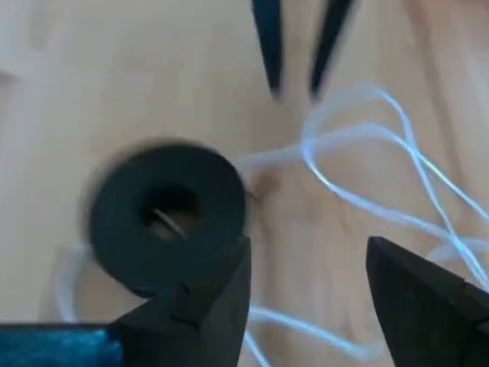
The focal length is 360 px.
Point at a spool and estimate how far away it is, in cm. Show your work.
Location: (167, 206)
Endpoints: (118, 280), (215, 151)
Size in pixels = √((215 − 118)² + (280 − 151)²) = 161 px
Physical size ≈ 6.6 cm
Depth = focal length × physical size ÷ size in pixels = 360 × 6.6 ÷ 161 = 14.8 cm
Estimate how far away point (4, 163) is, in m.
0.17
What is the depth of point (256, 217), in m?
0.19
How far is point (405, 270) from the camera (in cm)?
8.1
